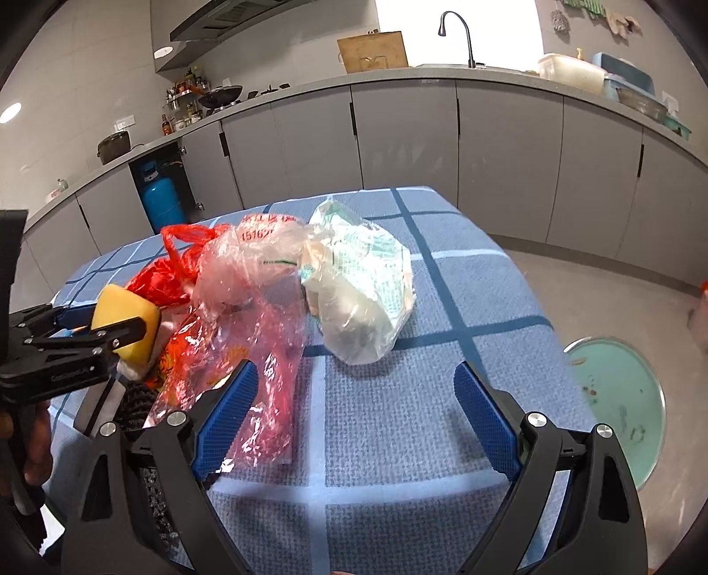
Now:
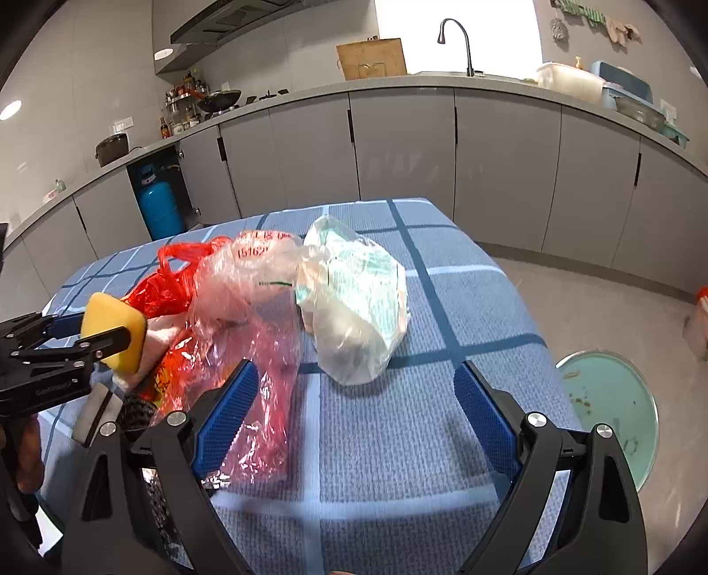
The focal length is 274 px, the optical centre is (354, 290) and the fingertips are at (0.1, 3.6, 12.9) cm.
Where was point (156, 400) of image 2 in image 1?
[159, 387]
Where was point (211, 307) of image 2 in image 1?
[215, 289]
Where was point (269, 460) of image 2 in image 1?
[273, 442]
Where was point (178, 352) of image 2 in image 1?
[182, 337]
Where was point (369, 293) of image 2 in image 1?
[375, 274]
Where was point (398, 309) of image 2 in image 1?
[404, 290]
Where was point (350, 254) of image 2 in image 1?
[355, 237]
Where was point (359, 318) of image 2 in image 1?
[365, 296]
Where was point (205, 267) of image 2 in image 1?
[209, 251]
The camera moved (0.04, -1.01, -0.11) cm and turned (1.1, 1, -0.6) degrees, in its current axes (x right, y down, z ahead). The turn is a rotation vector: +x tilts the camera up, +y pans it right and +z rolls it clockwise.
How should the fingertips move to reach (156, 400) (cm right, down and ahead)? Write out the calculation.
Match in image 1: (159, 387)
Lens distortion: too large to triangulate
Depth: about 16.3 cm
Right of the camera: about -15.9 cm
Down from the camera: about 8.8 cm
Offset = (right, down, depth) - fingertips = (-15.9, 8.8, 16.3) - (0.1, 3.6, 12.9) = (-16.0, 5.2, 3.4) cm
Would the fingertips close on that exact spot? no
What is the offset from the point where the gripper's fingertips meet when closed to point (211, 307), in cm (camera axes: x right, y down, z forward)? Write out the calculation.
Match in image 1: (215, 289)
Lens distortion: too large to triangulate
Depth: about 18.5 cm
Right of the camera: about -10.7 cm
Down from the camera: about 1.2 cm
Offset = (right, down, depth) - fingertips = (-10.7, 1.2, 18.5) - (0.1, 3.6, 12.9) = (-10.8, -2.4, 5.6) cm
Would the fingertips close on that exact spot? no
